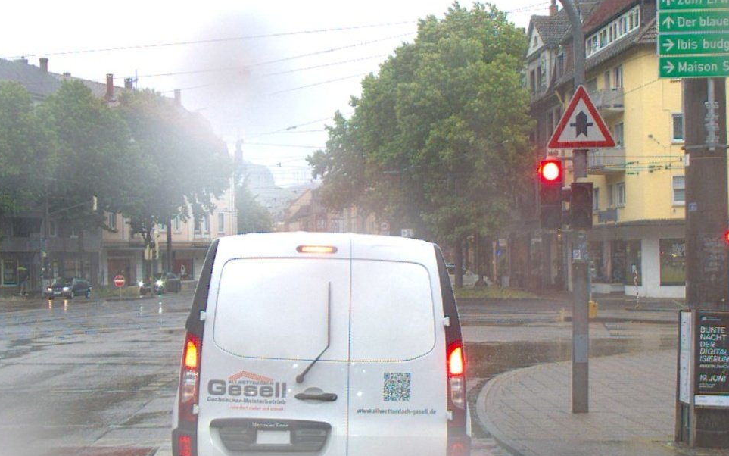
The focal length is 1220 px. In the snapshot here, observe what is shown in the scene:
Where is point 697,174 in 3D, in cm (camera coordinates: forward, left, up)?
(1183, -319, 49)

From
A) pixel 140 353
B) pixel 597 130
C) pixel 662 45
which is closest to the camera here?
pixel 140 353

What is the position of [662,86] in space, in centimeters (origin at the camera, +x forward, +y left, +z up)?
(1186, -286, 129)

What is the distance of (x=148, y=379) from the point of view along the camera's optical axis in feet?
22.3

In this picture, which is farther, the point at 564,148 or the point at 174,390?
the point at 564,148

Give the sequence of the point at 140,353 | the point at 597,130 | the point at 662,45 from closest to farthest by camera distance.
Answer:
the point at 140,353, the point at 662,45, the point at 597,130

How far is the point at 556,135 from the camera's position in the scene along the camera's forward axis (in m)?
14.9

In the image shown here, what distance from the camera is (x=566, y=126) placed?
14.9m

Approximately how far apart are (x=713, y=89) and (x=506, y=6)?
212 cm

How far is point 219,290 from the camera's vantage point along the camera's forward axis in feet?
22.6

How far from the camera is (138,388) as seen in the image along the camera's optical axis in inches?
265

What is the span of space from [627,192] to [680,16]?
166 cm

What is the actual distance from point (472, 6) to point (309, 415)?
6.26 metres

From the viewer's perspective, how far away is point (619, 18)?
11.9m

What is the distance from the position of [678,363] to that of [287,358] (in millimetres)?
6054

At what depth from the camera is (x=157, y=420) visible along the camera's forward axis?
6735 millimetres

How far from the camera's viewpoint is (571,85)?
12.1 m

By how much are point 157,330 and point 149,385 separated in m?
0.30

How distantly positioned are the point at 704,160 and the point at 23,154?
71.6m

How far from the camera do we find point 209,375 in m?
6.80

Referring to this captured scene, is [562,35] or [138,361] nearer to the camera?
[138,361]

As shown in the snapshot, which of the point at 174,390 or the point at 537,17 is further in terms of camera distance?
the point at 537,17

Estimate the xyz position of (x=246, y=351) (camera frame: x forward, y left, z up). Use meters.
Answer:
(6.82, 0.66, -0.66)
